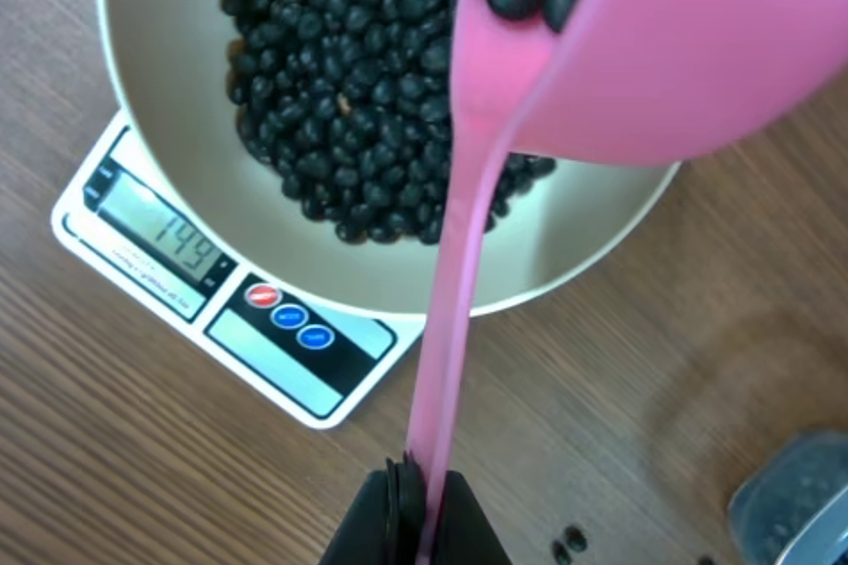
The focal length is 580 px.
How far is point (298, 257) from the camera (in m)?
0.183
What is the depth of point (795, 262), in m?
0.284
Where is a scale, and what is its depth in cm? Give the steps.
Position in the image: (310, 353)
Edge pixels: (77, 173), (376, 383)
Size in pixels = √((376 - 77)² + (383 - 173)²) = 365 px
Actual size ≈ 15.2 cm
Distance = focal length · actual size / size in pixels = 580 · 15.2 / 365 = 24.2 cm
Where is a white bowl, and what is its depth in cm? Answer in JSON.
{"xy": [168, 31], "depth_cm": 17.2}
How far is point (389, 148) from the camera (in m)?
0.196
